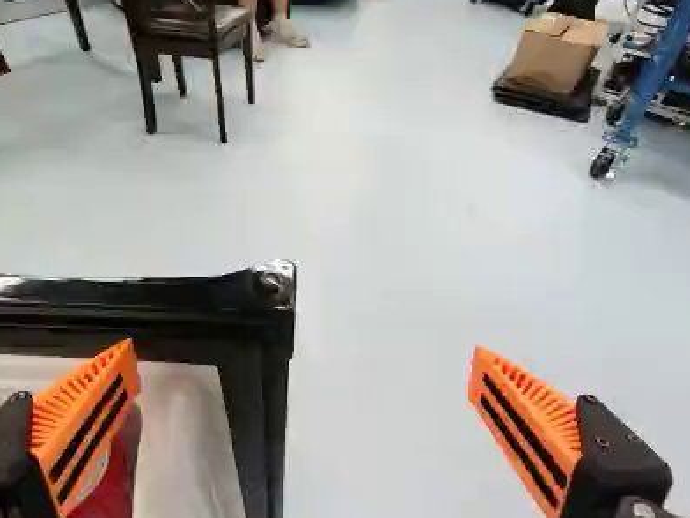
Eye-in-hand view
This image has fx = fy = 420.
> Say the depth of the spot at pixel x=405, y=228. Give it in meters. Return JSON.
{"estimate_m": 1.513}
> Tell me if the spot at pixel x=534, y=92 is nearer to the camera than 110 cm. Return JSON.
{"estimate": false}
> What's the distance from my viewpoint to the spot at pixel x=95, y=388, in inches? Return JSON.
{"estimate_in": 5.4}
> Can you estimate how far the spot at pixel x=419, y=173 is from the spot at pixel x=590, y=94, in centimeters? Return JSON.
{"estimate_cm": 137.5}
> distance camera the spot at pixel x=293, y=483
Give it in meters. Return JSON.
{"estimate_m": 0.856}
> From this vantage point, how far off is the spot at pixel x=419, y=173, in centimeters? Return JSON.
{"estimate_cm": 179.9}
